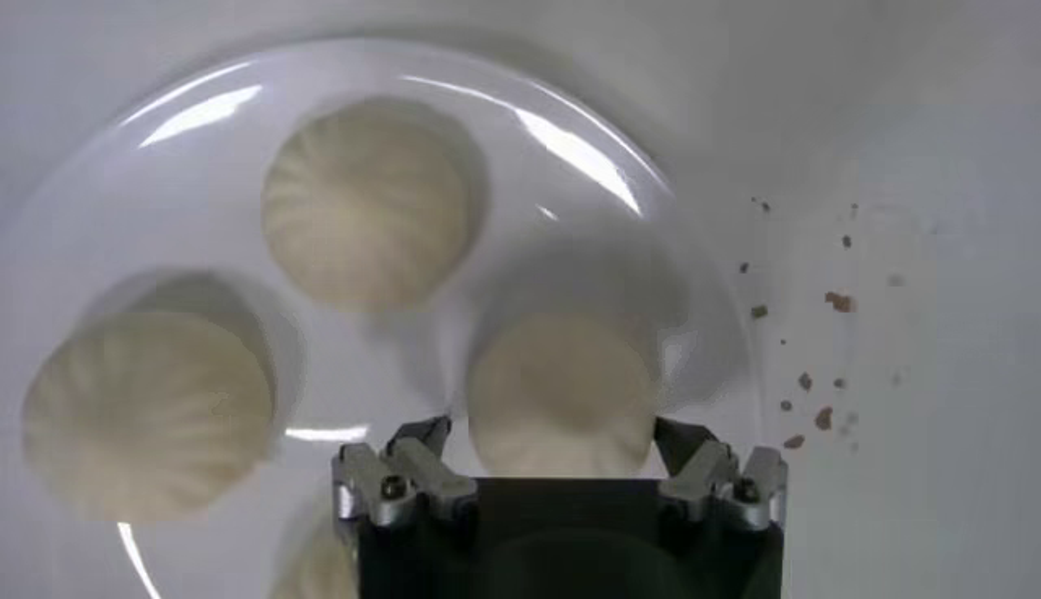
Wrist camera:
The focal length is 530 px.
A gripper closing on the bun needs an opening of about 3.5 in.
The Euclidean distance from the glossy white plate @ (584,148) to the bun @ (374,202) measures 3.5 in.
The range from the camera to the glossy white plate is 8.8 in.
